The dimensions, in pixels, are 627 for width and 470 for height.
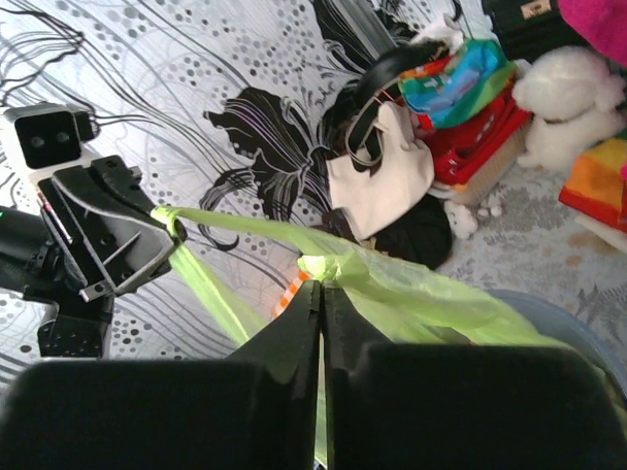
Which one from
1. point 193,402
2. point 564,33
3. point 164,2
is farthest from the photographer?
point 164,2

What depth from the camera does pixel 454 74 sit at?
2.570 ft

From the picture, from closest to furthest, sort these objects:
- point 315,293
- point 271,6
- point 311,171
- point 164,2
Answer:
point 315,293 → point 164,2 → point 271,6 → point 311,171

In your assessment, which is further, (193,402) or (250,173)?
(250,173)

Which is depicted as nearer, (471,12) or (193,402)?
(193,402)

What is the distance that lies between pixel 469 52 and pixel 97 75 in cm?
69.1

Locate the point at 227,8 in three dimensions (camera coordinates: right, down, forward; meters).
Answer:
(-0.167, -0.440, 0.776)

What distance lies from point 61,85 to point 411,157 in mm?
616

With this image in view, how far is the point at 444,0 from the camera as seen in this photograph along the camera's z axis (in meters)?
0.758

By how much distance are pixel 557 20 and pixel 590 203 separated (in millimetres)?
277

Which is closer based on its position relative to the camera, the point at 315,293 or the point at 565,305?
the point at 315,293

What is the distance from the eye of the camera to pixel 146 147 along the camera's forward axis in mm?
760

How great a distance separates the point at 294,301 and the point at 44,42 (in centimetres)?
74.9

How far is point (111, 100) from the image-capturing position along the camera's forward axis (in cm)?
71.1

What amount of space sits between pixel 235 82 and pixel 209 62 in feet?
0.208

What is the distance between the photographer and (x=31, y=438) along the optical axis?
0.031 m

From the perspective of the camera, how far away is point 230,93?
821 mm

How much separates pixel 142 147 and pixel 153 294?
0.297 m

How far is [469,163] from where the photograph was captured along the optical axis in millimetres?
716

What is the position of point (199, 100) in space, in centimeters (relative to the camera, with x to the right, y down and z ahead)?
(-22.4, -26.5, 79.1)

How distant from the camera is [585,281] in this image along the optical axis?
23.51 inches

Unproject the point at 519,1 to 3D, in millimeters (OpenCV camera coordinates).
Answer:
(306, -347, 585)

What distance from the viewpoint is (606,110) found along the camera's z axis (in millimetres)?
610
